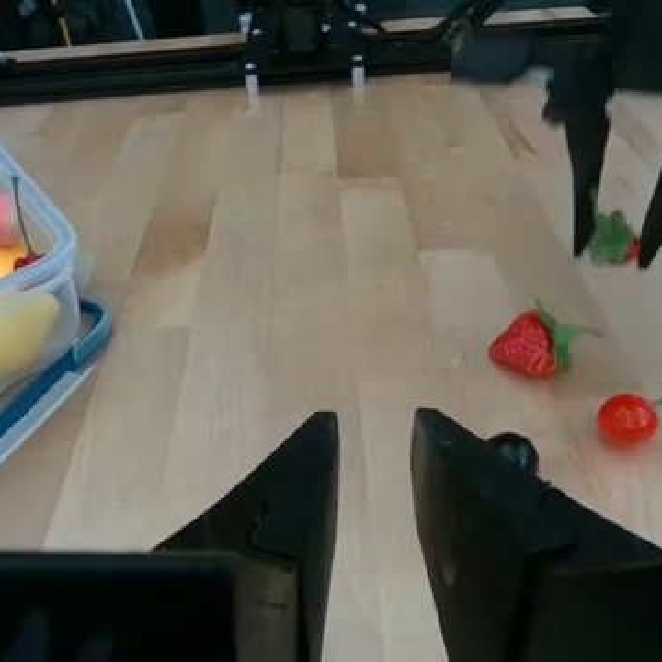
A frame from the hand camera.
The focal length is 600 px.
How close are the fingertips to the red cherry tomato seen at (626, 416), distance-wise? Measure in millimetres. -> My estimate: 192 millimetres.
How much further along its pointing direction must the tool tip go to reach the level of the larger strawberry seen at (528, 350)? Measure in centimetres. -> Still 17.4 centimetres.
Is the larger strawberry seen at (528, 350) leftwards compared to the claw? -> No
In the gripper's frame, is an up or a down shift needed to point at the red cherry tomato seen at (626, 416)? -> In the end effector's frame, the vertical direction toward the red cherry tomato seen at (626, 416) is down.
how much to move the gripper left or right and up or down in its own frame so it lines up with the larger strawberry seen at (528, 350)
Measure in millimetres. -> Move the gripper 89 millimetres right and 50 millimetres down.
